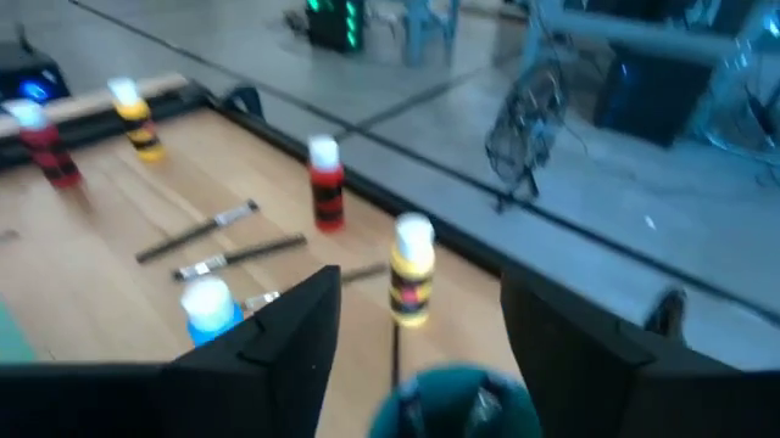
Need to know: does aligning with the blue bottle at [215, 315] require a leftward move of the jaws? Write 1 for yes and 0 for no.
1
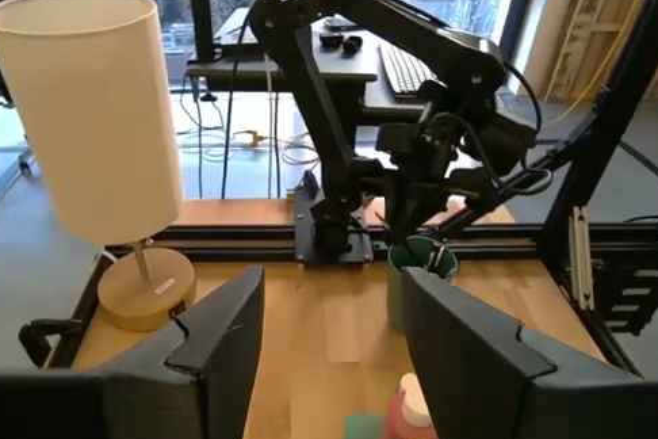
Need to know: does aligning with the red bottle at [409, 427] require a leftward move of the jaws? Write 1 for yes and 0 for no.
0
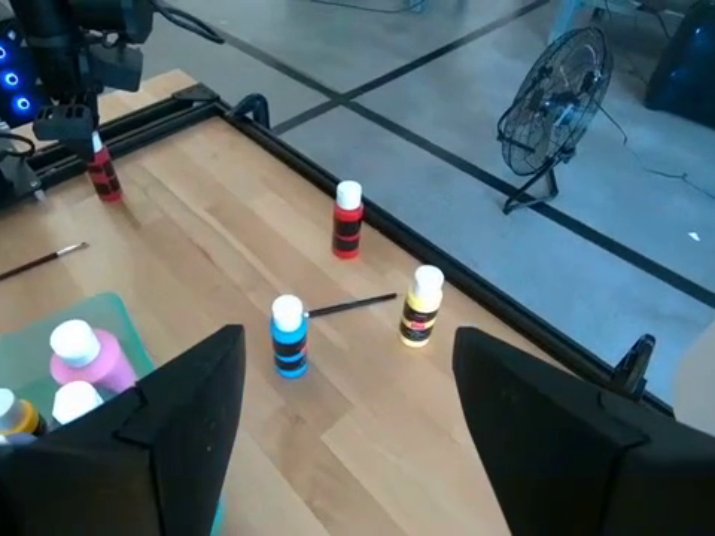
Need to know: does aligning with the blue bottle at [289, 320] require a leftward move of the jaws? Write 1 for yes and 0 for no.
1
